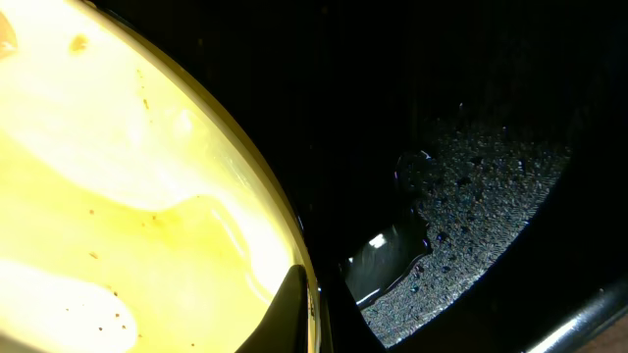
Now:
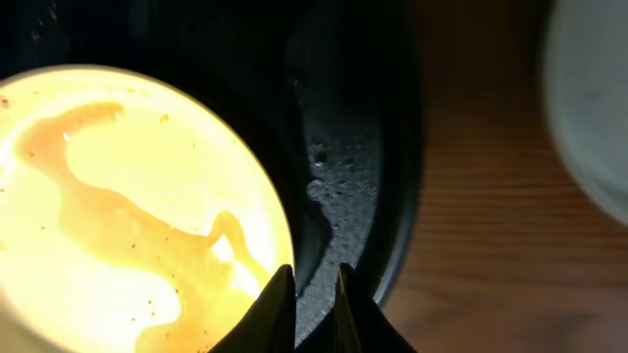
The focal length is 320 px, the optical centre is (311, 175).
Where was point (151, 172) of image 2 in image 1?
[81, 70]
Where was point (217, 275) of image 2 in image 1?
[246, 255]
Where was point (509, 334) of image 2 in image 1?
out of view
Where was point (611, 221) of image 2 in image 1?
out of view
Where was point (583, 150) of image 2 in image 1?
out of view
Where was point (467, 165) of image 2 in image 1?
out of view
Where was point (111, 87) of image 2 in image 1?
out of view
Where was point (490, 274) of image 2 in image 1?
out of view
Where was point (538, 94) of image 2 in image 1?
out of view
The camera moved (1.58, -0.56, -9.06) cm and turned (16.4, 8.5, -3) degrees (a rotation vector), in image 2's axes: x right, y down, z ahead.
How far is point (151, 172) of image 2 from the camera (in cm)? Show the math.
Match in image 1: (81, 70)
Lens distortion: small
Without the rotation = (81, 70) rotated by (-16.4, -8.5, 3) degrees = (21, 145)
Shift in x = 21 − 151 = -130 px
Pixels from centre = 21 − 311 = -290 px
Depth = (focal length × move right − pixels from centre × move ahead) ÷ shift = (320 × 1.58 − (-290) × (-9.06)) ÷ (-130) = (505.6 − 2627.4) ÷ (-130) = -2121.8 ÷ (-130) = 16.3 cm
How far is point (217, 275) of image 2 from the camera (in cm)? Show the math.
Match in image 1: (246, 255)
Lens distortion: small
Without the rotation = (246, 255) rotated by (-16.4, -8.5, 3) degrees = (175, 364)
Shift in y = 364 − 275 = 89 px
Pixels from centre = 364 − 175 = 189 px
Depth = (focal length × move down − pixels from centre × move ahead) ÷ shift = (320 × (-0.56) − 189 × (-9.06)) ÷ 89 = (-179.2 − (-1712.34)) ÷ 89 = 1533.14 ÷ 89 = 17.2 cm
